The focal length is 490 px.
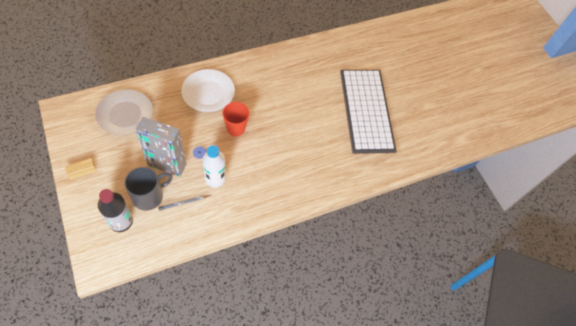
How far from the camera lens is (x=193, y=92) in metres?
1.458

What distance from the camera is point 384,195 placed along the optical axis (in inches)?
91.00

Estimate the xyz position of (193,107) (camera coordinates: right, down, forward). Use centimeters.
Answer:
(-27.4, -16.1, 141.7)

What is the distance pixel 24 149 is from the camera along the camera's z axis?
2263 millimetres

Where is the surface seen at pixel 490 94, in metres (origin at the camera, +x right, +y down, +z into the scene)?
(0.649, -0.219, 1.559)

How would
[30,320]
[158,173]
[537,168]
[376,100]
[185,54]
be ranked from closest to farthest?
[158,173], [376,100], [30,320], [537,168], [185,54]

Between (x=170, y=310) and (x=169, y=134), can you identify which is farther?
(x=170, y=310)

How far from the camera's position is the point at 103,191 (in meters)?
1.112

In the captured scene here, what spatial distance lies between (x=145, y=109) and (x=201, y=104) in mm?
161

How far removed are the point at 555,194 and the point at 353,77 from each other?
1473 mm

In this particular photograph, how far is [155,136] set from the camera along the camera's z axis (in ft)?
3.833

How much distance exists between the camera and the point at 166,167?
1.299m

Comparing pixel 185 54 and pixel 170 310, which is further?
pixel 185 54

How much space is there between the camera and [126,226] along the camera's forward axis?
122.2cm

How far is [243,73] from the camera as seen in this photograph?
151.3 cm

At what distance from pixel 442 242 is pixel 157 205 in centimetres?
143.2

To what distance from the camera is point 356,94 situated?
4.895 ft

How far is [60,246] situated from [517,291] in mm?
1794

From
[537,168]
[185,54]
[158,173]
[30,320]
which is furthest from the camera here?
[185,54]

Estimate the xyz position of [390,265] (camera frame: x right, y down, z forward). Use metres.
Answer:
(0.451, 0.451, 2.149)

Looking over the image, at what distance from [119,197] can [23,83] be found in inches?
65.13

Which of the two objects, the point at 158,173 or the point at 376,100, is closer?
the point at 158,173

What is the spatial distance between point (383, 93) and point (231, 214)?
0.606 metres
